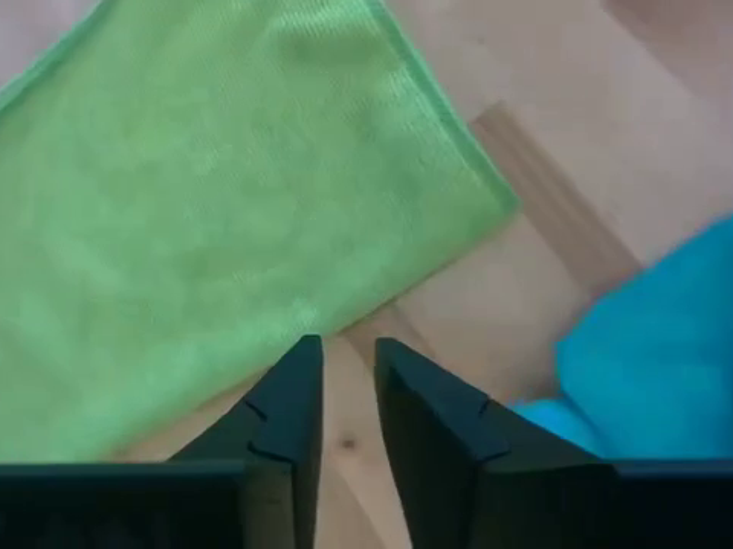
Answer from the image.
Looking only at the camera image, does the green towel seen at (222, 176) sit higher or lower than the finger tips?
higher

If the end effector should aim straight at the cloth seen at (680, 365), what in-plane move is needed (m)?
0.102 metres to the right, 0.023 metres down

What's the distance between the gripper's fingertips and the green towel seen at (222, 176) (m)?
~0.135 metres

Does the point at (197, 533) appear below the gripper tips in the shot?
yes

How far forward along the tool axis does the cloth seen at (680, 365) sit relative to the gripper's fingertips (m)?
~0.035 metres

